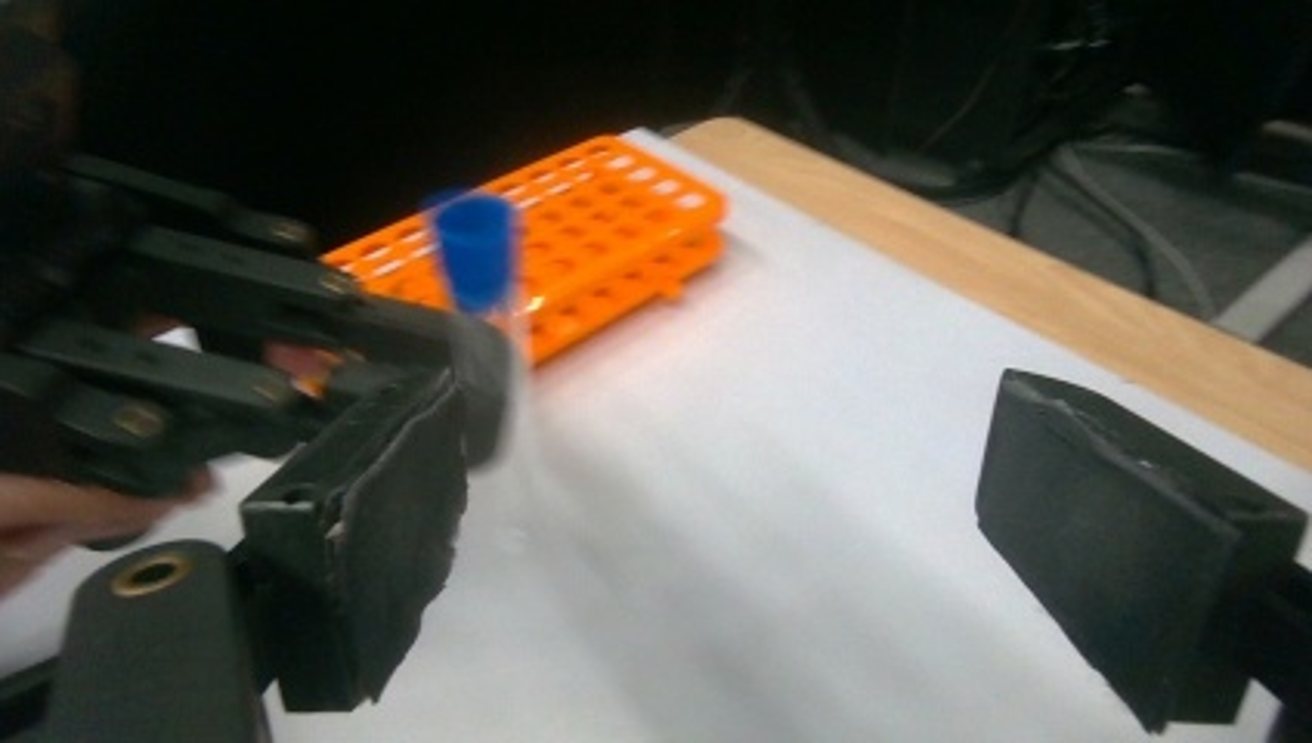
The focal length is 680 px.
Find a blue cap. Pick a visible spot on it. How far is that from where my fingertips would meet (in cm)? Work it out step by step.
Where the fingertips would meet: at (707, 409), depth: about 11.2 cm
Blue cap: at (474, 224), depth: about 12.1 cm
Ahead = object depth - fingertip depth = 12.1 - 11.2 = 0.9 cm
Right of the fingertips: about -4.1 cm
Down from the fingertips: about -3.3 cm
Distance = sqrt(ahead^2 + right^2 + down^2) = sqrt(0.9^2 + (-4.1)^2 + (-3.3)^2) = 5.3 cm
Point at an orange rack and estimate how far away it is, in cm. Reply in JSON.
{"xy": [620, 215], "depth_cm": 38.3}
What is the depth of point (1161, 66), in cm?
156.2
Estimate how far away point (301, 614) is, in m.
0.065
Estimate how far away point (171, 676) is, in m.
0.050
